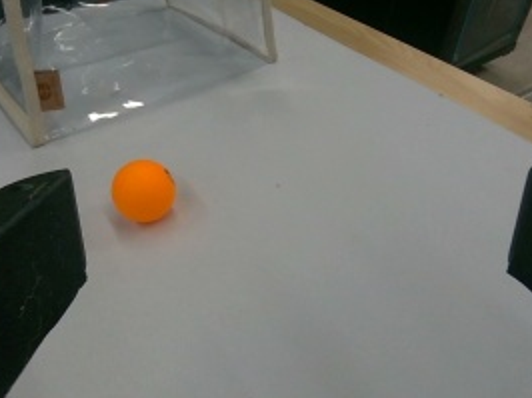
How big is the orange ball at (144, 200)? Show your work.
Real size: about 3.9 cm
Edges: (144, 161), (144, 223)
Apparent size = 223 - 161 = 62 px
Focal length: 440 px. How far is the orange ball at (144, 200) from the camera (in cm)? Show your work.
Depth = focal length * real size / apparent size = 440 * 3.9 / 62 = 27.7 cm
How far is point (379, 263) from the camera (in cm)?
26.4
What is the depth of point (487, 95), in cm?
44.2
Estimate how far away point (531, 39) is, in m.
2.143
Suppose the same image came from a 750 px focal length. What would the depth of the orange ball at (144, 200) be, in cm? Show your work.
Depth = focal length * real size / apparent size = 750 * 3.9 / 62 = 47.2 cm
